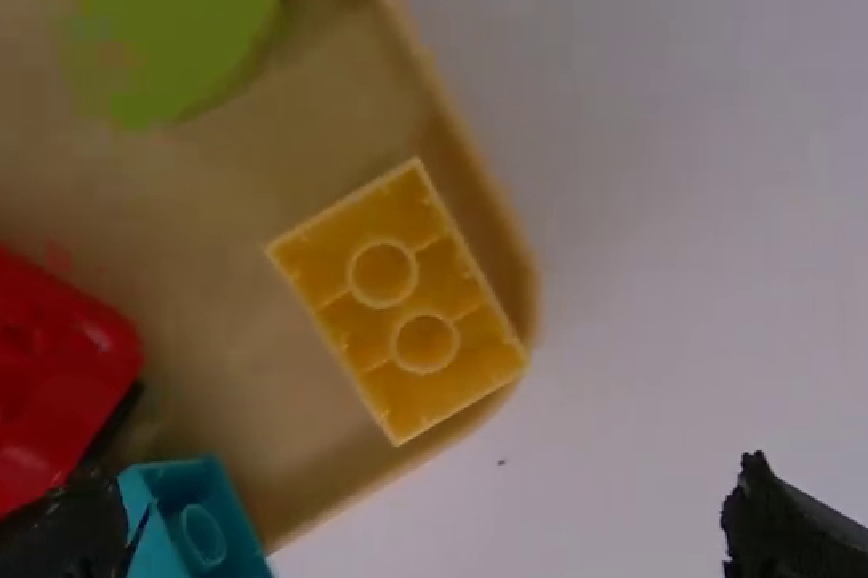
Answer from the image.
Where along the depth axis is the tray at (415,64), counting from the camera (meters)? 0.127 meters
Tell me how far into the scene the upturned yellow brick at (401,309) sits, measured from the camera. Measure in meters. 0.123 meters
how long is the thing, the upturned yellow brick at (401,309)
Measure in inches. 1.9 inches
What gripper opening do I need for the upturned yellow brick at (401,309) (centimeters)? 3.2 centimeters
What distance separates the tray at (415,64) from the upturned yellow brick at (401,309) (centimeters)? 5.0 centimeters
